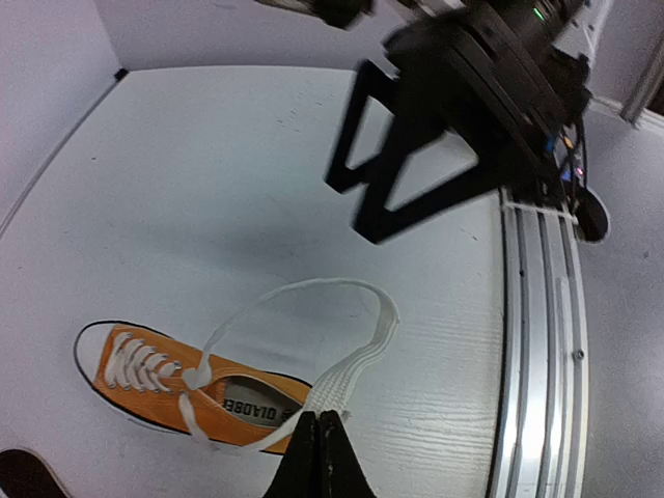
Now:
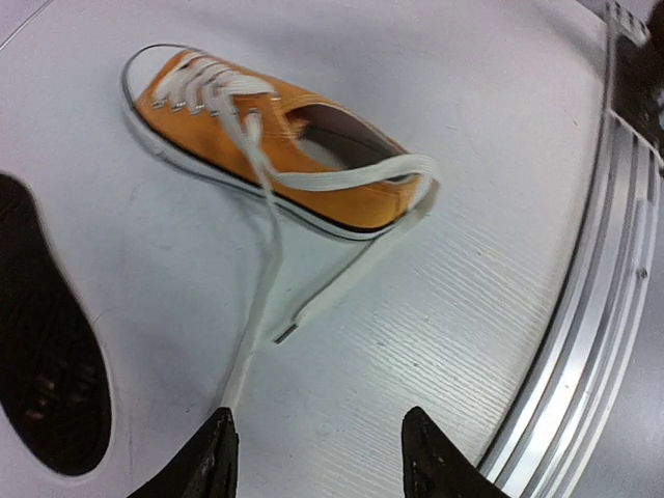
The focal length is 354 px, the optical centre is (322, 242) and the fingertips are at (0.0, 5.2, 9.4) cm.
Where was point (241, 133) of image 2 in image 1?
[180, 410]
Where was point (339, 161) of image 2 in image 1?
[262, 396]
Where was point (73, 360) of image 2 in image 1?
out of view
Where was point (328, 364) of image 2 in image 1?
out of view
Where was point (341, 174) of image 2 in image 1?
[258, 443]
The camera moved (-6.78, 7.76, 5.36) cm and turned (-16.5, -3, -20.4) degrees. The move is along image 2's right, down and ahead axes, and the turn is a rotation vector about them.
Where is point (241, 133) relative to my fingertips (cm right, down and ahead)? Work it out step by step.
In image 1: (180, 410)
Lens distortion: too large to triangulate
Depth by eye: about 20.4 cm
Right of the camera: about -5.0 cm
Down from the camera: about -6.6 cm
From the fingertips = (right, down, depth) - fingertips = (-5.0, -6.6, 20.4) - (0.0, 5.2, 9.4) = (-5.0, -11.8, 11.0) cm
Would the fingertips close on that exact spot? no
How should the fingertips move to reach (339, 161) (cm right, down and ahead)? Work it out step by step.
In image 1: (262, 396)
Lens distortion: too large to triangulate
Depth by eye: about 23.0 cm
Right of the camera = (x - centre x) * depth / focal length = (339 - 322) * 23.0 / 354 = 1.1 cm
Down from the camera = (y - centre y) * depth / focal length = (161 - 242) * 23.0 / 354 = -5.3 cm
From the fingertips = (right, down, depth) - fingertips = (1.1, -5.3, 23.0) - (0.0, 5.2, 9.4) = (1.1, -10.5, 13.6) cm
Would the fingertips close on that exact spot? no
